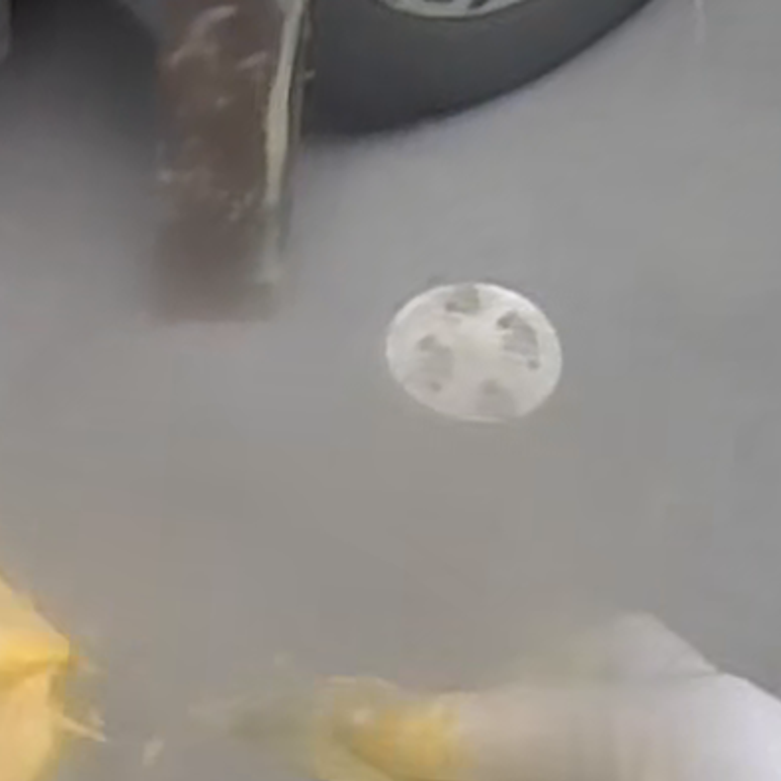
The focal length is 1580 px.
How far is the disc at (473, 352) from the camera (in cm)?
114.0
